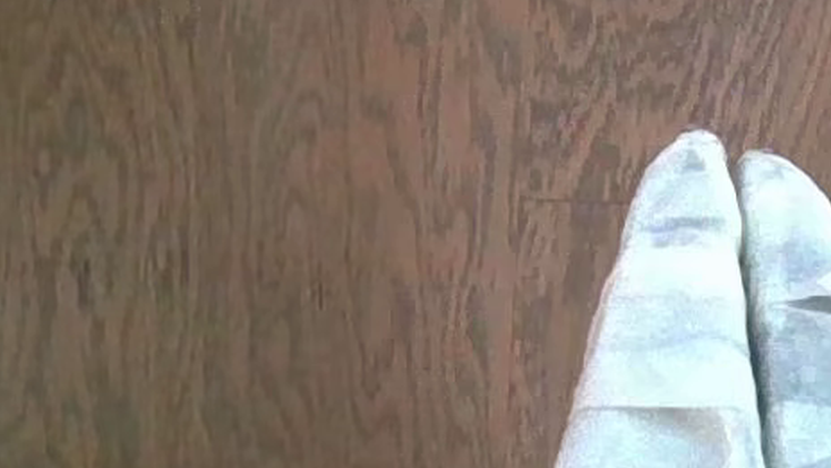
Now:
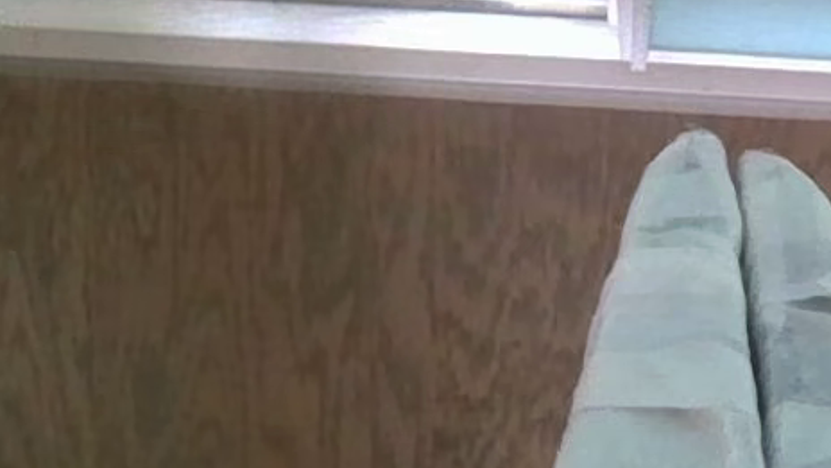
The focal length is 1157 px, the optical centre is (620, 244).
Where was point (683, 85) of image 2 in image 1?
out of view
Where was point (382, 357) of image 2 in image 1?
[480, 29]
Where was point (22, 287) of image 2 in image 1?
out of view
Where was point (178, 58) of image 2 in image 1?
out of view
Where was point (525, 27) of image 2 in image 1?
out of view
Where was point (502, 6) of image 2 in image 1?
out of view
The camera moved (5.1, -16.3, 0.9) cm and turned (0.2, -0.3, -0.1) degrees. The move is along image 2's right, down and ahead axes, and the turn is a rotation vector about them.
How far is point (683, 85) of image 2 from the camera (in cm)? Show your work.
In image 1: out of view, so can't triangulate
Estimated depth ≈ 54.0 cm
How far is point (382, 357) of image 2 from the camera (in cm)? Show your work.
In image 1: (480, 29)
Lens distortion: small
With the camera's turn undone = (480, 29) rotated by (-0.2, 0.3, 0.1) degrees = (487, 33)
Disparity in y = 33 - 357 = -324 px
Pixels from centre = 33 - 244 = -211 px
Depth = (focal length * move down - pixels from centre * move ahead) / disparity = (1157 * (-16.3) - (-211) * 0.9) / (-324) = (-18859.1 - (-189.9)) / (-324) = -18669.2 / (-324) = 57.6 cm
